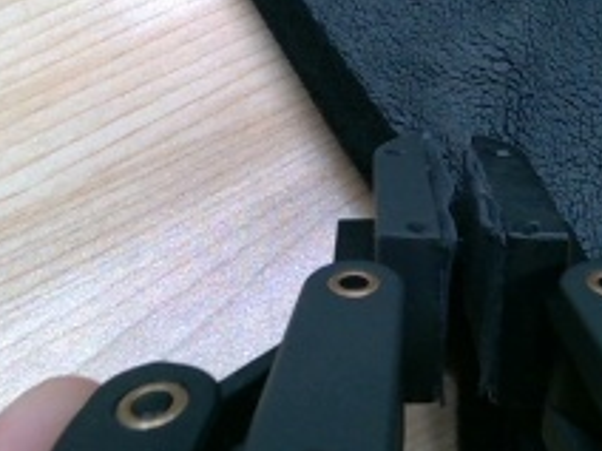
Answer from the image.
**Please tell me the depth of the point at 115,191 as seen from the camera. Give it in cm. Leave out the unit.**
13

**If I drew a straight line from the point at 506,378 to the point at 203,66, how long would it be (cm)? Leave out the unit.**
10

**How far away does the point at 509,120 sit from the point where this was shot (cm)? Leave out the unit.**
11

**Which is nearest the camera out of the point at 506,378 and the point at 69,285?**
point at 506,378

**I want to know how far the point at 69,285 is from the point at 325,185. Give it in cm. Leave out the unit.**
5

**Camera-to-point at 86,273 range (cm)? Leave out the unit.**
12

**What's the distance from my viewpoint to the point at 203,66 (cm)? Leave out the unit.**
14

